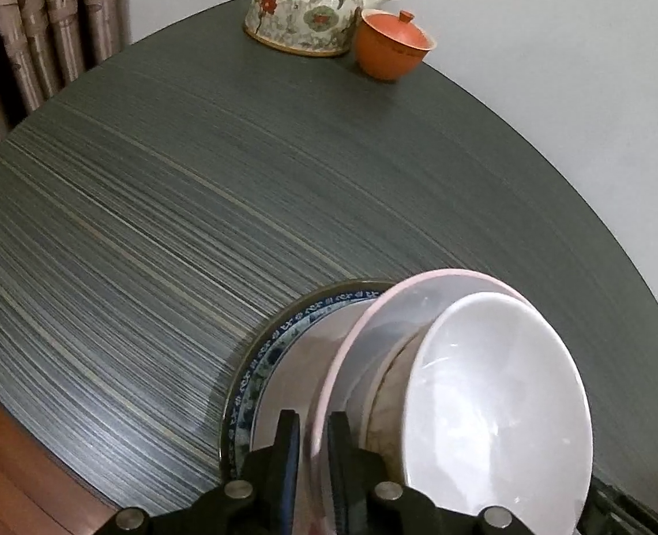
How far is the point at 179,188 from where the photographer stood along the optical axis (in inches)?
9.74

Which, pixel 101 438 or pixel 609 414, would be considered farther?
pixel 609 414

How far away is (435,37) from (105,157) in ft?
1.508

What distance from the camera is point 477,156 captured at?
1.278 ft

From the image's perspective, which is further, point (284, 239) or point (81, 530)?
point (81, 530)

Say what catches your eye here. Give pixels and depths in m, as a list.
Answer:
- blue-rimmed plate (259, 383): 0.184 m
- pink plate (433, 296): 0.151 m

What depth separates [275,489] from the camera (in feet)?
0.236

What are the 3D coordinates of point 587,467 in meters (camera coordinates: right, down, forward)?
(0.131, 0.090, 0.120)

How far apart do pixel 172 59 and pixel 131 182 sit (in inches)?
7.11

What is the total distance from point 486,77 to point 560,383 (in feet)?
1.539

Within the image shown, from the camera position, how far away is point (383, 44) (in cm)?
33.6

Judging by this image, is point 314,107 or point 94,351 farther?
point 314,107

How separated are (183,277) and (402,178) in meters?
0.213

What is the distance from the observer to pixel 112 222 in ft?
0.721

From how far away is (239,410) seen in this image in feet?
0.578

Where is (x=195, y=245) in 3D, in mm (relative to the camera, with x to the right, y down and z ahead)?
(-91, -17, 232)

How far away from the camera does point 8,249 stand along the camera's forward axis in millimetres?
184

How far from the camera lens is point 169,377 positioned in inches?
7.53
